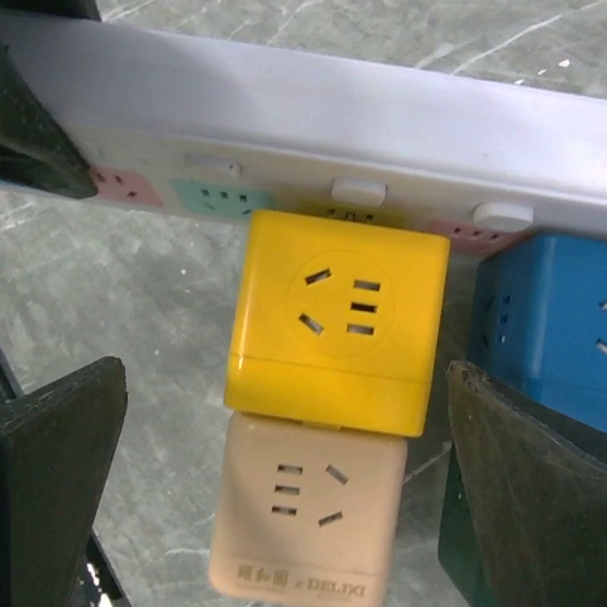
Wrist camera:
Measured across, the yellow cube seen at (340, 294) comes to 57mm.
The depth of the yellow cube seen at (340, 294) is 157mm.
